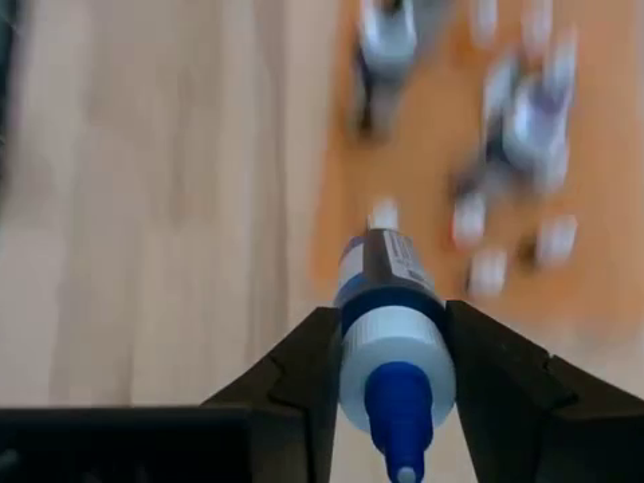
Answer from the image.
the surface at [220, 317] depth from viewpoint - 26.3 cm.
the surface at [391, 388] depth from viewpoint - 7.9 cm.
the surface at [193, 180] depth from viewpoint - 28.4 cm.
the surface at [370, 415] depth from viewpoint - 8.1 cm.
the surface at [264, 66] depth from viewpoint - 30.5 cm.
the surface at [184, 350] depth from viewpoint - 25.9 cm.
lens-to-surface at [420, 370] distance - 8.2 cm.
